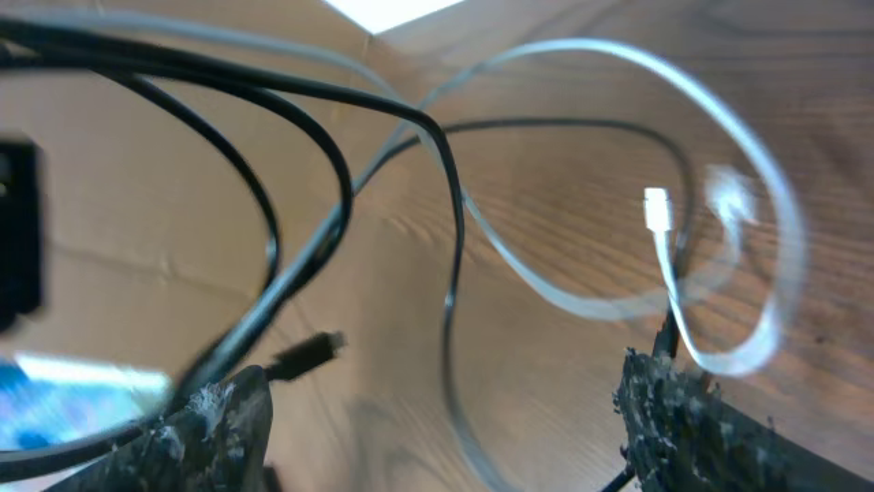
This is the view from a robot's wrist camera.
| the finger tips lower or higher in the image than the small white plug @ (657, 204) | lower |
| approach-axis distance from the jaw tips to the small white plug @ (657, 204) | 22.7 cm |
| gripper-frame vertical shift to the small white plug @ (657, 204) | down: 3.4 cm |
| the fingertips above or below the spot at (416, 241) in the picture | below |
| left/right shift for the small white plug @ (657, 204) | right: 15.9 cm |
